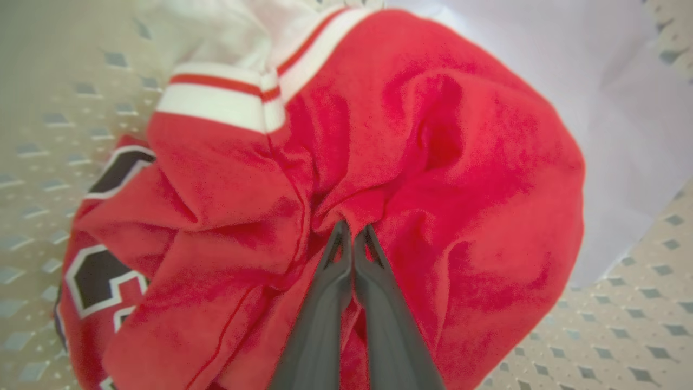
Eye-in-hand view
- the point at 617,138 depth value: 131 mm
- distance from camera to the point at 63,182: 92 mm
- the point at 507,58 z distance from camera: 141 mm
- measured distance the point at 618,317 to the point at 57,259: 264 mm
